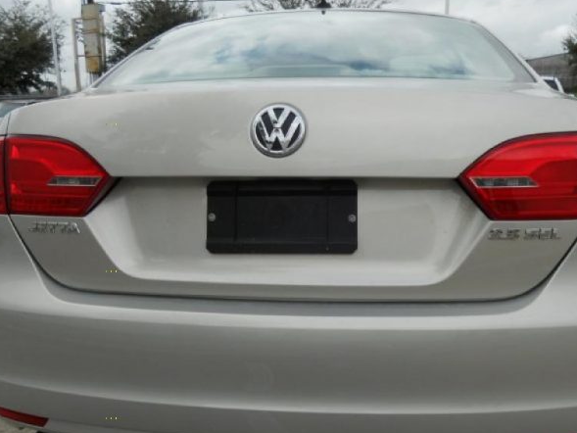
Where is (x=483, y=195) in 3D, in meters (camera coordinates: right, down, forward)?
(0.46, -0.05, 1.48)

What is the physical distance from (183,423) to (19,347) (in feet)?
1.56

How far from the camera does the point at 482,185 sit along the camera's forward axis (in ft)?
4.83

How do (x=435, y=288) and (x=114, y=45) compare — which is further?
(x=114, y=45)

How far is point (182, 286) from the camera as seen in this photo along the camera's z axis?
1.55 metres

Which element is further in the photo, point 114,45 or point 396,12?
point 114,45

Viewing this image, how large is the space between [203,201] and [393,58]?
0.92m

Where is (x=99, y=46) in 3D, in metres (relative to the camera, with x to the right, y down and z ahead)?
(-4.88, -4.39, 16.39)

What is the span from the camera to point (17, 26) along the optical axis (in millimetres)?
37309

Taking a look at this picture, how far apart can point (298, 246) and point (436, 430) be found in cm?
54

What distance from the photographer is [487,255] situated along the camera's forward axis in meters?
1.48

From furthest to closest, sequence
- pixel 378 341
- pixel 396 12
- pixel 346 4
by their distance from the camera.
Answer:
pixel 346 4 → pixel 396 12 → pixel 378 341

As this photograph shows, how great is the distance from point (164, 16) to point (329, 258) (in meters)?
33.7

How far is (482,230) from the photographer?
148 centimetres

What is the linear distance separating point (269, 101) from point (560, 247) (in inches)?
30.7

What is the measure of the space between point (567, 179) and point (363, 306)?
0.57 m

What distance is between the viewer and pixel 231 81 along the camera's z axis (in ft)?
5.81

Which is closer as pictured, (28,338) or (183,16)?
(28,338)

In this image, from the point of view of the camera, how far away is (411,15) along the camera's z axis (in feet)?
8.46

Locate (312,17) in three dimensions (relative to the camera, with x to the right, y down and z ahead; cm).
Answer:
(10, -81, 257)

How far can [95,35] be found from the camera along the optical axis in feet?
53.6

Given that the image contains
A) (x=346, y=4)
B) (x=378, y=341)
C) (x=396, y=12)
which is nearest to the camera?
(x=378, y=341)

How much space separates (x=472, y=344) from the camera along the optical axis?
4.71 feet
